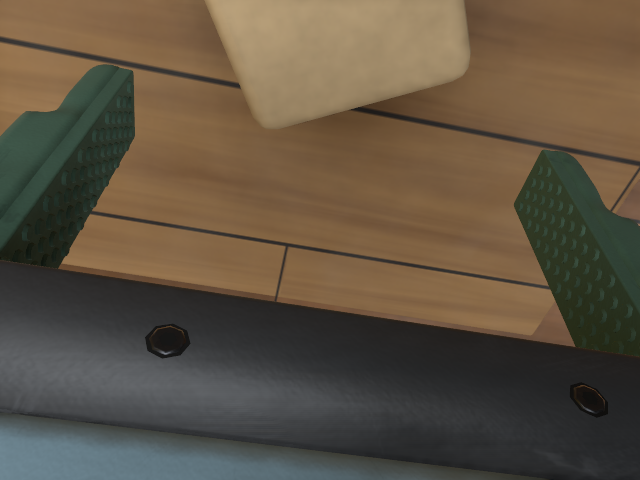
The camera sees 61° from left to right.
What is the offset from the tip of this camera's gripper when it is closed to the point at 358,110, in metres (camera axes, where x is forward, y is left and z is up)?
(0.134, -0.015, 0.041)

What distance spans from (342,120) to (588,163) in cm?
14.0

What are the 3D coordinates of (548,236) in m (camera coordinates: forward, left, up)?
(0.138, -0.058, 0.001)

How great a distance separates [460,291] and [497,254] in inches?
1.51

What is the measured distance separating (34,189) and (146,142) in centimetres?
21.4

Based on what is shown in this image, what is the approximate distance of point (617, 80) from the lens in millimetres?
271

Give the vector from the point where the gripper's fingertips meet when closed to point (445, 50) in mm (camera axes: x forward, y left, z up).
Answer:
(23, -35, 34)

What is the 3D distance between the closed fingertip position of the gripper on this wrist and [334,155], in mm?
153

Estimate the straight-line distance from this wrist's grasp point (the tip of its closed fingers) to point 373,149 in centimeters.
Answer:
15.3

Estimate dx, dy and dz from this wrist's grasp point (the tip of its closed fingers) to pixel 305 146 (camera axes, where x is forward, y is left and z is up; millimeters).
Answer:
(149, 13, 25)

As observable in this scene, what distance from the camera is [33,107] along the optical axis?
11.31 inches

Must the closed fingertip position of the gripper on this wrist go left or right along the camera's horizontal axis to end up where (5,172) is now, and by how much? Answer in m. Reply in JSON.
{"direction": "left", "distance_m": 0.061}

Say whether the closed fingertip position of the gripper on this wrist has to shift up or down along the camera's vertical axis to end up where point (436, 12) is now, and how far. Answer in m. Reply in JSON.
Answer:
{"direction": "up", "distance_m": 0.043}

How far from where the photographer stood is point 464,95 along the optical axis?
278 mm

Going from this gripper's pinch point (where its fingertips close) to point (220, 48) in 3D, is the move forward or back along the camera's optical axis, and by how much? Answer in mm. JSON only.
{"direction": "forward", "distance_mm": 115}

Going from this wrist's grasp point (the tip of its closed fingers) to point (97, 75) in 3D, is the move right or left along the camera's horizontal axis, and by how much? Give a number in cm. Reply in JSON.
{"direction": "left", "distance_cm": 5.9}

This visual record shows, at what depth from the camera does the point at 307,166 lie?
307mm

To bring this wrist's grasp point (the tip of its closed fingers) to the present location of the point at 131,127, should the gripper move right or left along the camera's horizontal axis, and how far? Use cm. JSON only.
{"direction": "left", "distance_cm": 5.5}

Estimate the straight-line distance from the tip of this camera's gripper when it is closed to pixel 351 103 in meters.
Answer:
0.042

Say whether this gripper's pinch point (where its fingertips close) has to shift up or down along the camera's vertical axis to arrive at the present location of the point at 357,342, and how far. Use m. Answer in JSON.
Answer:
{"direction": "down", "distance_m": 0.040}
